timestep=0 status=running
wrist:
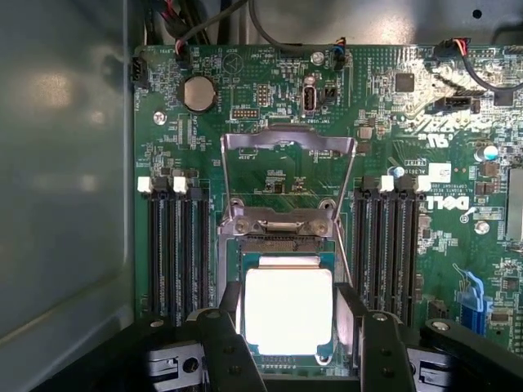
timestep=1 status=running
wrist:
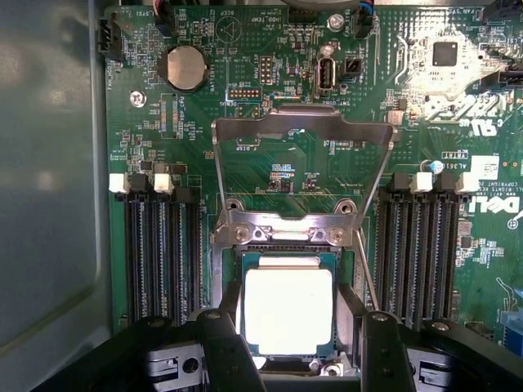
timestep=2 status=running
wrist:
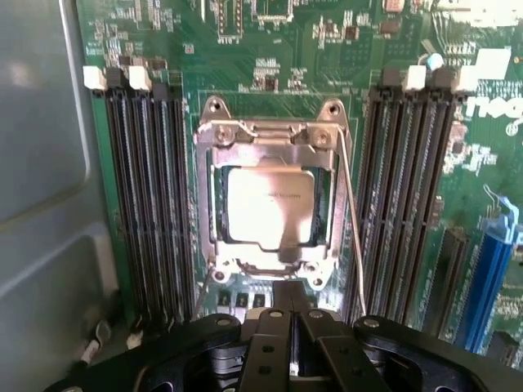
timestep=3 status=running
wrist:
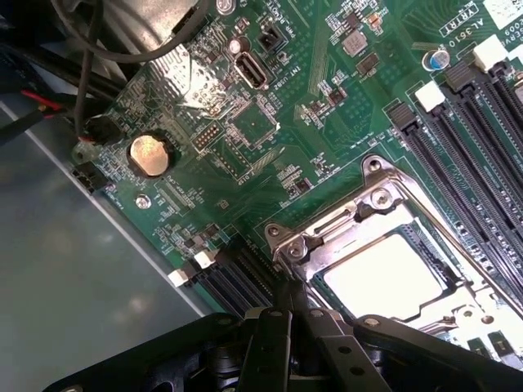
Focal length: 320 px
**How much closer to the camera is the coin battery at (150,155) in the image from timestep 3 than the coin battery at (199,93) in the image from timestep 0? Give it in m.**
0.037 m.

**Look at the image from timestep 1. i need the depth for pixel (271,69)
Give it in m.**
Roughly 0.152 m.

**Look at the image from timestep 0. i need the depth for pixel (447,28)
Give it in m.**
Roughly 0.198 m.

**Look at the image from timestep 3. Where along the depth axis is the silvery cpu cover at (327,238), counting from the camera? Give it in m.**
Roughly 0.147 m.

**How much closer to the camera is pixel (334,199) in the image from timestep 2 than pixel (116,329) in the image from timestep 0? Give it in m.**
0.027 m.

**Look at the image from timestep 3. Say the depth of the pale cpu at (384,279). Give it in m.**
Roughly 0.146 m.

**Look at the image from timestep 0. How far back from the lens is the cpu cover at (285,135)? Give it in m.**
Roughly 0.141 m.

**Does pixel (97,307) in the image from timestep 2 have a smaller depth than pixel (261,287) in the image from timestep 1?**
Nope.

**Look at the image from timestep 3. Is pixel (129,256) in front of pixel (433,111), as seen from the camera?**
Nope.

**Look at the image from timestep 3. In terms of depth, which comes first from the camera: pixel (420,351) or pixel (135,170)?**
Pixel (420,351).

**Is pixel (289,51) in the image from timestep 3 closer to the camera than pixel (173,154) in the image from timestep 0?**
Yep.

